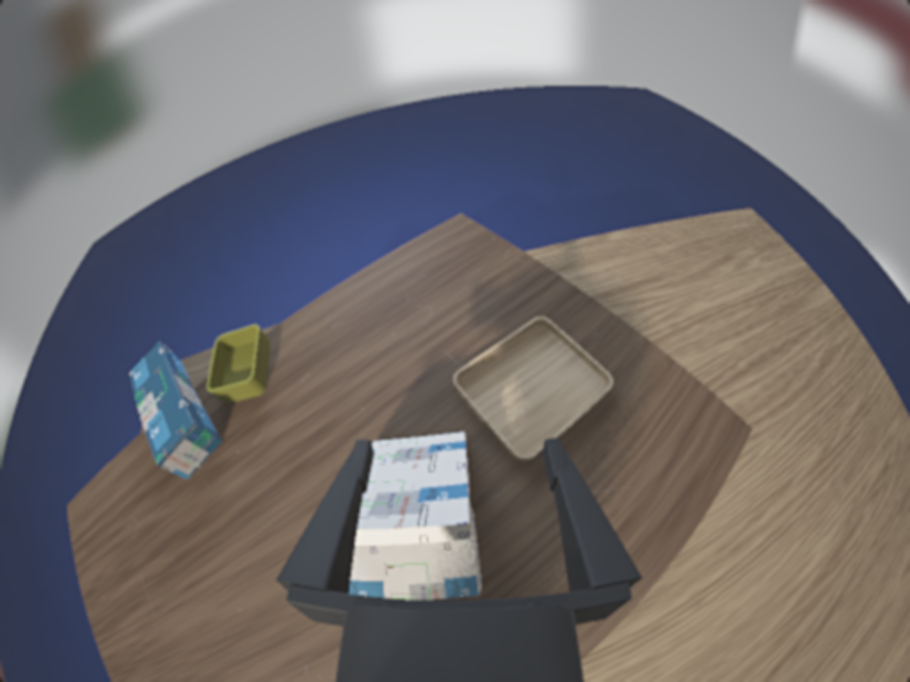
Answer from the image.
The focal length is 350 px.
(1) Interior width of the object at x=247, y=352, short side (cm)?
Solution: 5.4 cm
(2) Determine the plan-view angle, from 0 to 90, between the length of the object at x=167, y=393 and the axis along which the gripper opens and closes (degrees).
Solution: 40°
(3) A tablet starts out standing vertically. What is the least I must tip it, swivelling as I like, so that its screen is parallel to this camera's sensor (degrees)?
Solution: 54°
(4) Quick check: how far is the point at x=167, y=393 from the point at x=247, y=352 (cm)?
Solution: 9.9 cm
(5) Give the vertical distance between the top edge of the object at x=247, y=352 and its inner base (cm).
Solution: 2.2 cm
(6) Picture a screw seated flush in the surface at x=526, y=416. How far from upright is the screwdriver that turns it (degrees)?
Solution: 0°
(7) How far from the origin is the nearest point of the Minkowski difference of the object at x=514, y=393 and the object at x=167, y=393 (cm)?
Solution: 22.7 cm
